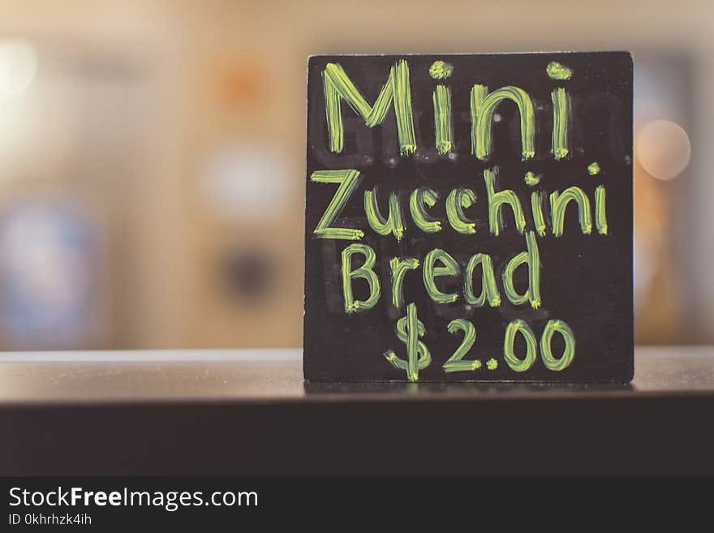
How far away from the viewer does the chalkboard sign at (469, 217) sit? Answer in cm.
Approx. 39.7cm
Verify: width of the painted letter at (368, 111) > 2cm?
Yes
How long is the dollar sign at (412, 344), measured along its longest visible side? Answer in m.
Approx. 0.028m
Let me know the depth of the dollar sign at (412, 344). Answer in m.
Approx. 0.392m
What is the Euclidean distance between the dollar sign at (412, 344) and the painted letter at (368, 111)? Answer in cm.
Approx. 8.8cm
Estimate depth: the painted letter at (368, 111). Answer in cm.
Approx. 40.1cm
